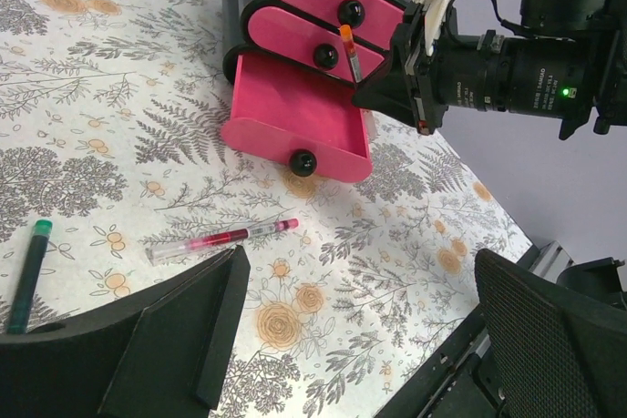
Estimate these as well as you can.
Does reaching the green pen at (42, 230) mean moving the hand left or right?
left
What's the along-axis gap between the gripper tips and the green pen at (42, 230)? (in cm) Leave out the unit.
7.6
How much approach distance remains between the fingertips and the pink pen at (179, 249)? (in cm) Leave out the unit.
9.1
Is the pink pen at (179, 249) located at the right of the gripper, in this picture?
no
